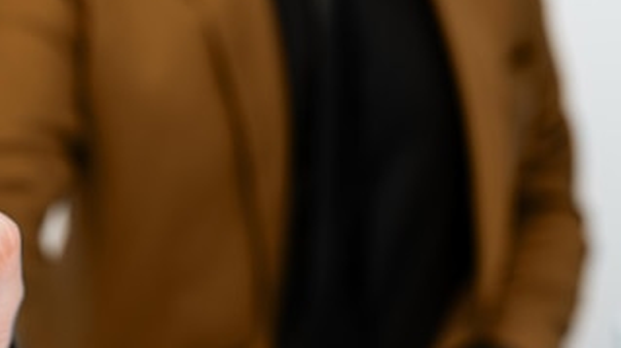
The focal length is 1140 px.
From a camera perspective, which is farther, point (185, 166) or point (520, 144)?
point (520, 144)

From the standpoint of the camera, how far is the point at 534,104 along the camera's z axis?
128 cm

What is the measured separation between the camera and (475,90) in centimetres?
113

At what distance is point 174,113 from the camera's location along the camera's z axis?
1.04 metres

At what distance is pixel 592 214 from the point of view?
1.92 metres

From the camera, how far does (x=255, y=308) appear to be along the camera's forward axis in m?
1.10

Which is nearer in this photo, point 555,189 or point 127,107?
point 127,107

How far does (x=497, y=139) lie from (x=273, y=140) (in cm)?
22

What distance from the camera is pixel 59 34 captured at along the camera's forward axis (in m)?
0.98

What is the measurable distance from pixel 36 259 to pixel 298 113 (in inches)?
12.0

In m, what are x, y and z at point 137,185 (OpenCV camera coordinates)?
(-0.16, 0.01, 1.06)

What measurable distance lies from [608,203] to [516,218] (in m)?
0.71

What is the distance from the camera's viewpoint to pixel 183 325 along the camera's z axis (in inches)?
42.6

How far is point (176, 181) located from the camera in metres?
1.06

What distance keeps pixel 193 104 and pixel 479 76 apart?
0.94ft

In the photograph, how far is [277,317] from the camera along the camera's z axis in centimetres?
112

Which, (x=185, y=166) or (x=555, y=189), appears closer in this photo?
(x=185, y=166)

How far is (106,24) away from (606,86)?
3.56 feet

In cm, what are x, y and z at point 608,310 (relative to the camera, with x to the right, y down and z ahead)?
(50, 23, 196)

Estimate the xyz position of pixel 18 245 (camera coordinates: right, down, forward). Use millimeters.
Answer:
(-130, 32, 500)

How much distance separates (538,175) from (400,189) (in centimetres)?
21
